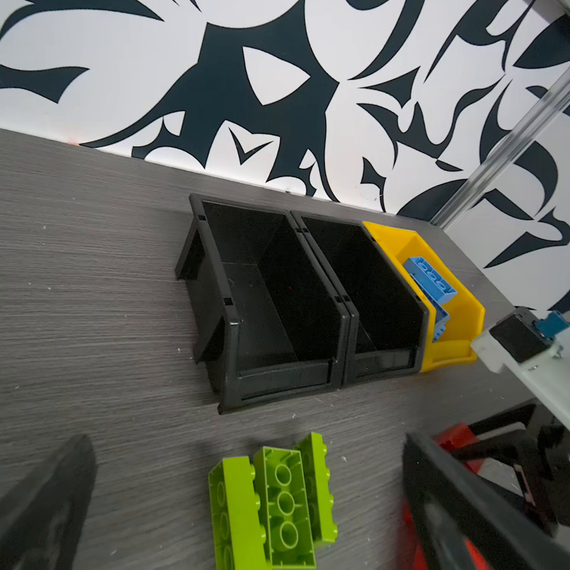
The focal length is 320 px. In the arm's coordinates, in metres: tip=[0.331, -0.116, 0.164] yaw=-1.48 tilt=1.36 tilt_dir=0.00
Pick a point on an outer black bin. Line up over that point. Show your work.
Outer black bin: pixel (272, 317)
Going straight down, the gripper lands at: (144, 562)
Offset right in the picture ≈ 0.094 m
Offset up in the picture ≈ 0.203 m
Picture right, in the arm's axes = (cos(yaw), sin(yaw)) = (cos(-1.48), sin(-1.48)) = (0.091, -0.996)
Picture up, in the arm's axes = (-sin(yaw), cos(yaw)) = (0.996, 0.091)
Move = offset right × picture right + offset up × picture up = 0.094 × (0.091, -0.996) + 0.203 × (0.996, 0.091) = (0.211, -0.075) m
Goal = tip + move = (0.331, -0.116) + (0.211, -0.075) = (0.542, -0.191) m
Distance to move = √(0.211² + (-0.075)²) = 0.224 m
Lined up already (within 0.02 m)? 0.224 ≥ 0.02, so no
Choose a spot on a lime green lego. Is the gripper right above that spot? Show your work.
Lime green lego: pixel (288, 549)
Going straight down, the gripper lands at: (144, 562)
Offset right in the picture ≈ 0.084 m
Offset up in the picture ≈ 0.008 m
Picture right, in the arm's axes = (cos(yaw), sin(yaw)) = (cos(-1.48), sin(-1.48)) = (0.091, -0.996)
Picture up, in the arm's axes = (-sin(yaw), cos(yaw)) = (0.996, 0.091)
Move = offset right × picture right + offset up × picture up = 0.084 × (0.091, -0.996) + 0.008 × (0.996, 0.091) = (0.016, -0.083) m
Goal = tip + move = (0.331, -0.116) + (0.016, -0.083) = (0.347, -0.199) m
Distance to move = √(0.016² + (-0.083)²) = 0.085 m
Lined up (within 0.02 m)? 0.085 ≥ 0.02, so no
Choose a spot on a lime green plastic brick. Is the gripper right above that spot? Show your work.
Lime green plastic brick: pixel (314, 450)
Going straight down, the gripper lands at: (144, 562)
Offset right in the picture ≈ 0.105 m
Offset up in the picture ≈ 0.063 m
Picture right, in the arm's axes = (cos(yaw), sin(yaw)) = (cos(-1.48), sin(-1.48)) = (0.091, -0.996)
Picture up, in the arm's axes = (-sin(yaw), cos(yaw)) = (0.996, 0.091)
Move = offset right × picture right + offset up × picture up = 0.105 × (0.091, -0.996) + 0.063 × (0.996, 0.091) = (0.072, -0.099) m
Goal = tip + move = (0.331, -0.116) + (0.072, -0.099) = (0.403, -0.215) m
Distance to move = √(0.072² + (-0.099)²) = 0.122 m
Lined up (within 0.02 m)? 0.122 ≥ 0.02, so no
